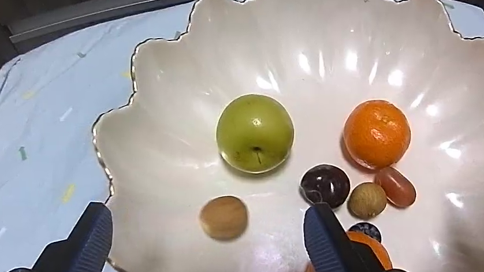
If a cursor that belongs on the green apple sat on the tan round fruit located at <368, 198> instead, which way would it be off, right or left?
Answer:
right
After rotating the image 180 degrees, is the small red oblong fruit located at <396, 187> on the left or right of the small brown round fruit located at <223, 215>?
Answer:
left
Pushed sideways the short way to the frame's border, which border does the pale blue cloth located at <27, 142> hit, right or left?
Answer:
left
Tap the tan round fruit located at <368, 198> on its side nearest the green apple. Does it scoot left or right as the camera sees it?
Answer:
right
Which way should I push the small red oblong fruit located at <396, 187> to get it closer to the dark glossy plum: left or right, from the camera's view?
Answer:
left
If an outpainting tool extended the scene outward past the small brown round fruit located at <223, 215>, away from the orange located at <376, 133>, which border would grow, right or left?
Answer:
left
